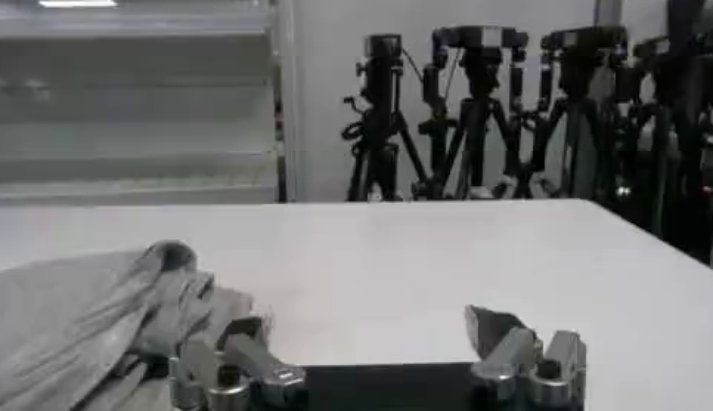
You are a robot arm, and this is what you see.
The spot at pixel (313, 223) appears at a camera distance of 65.0 cm.
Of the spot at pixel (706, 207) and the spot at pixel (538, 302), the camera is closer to the spot at pixel (538, 302).
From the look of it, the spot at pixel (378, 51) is 113.3 cm from the camera.
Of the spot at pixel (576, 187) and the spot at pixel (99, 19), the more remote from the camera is the spot at pixel (576, 187).
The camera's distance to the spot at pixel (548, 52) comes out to 140.2 cm.
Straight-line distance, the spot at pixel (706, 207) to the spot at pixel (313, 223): 113.5 cm.
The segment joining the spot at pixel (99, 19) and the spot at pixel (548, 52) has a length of 115.1 cm.
